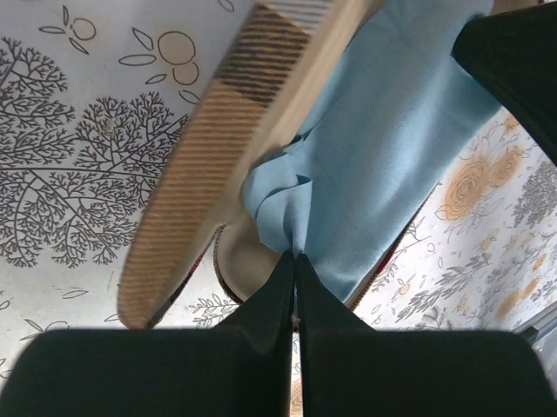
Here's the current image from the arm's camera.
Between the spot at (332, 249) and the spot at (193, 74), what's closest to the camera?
the spot at (193, 74)

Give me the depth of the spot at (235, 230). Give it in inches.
roughly 5.7 in

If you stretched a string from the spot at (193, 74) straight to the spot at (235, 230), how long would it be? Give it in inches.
roughly 2.2 in

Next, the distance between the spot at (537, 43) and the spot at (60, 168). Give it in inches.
roughly 5.6 in

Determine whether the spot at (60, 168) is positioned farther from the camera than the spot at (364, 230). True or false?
false

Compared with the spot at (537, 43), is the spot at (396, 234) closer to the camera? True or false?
false

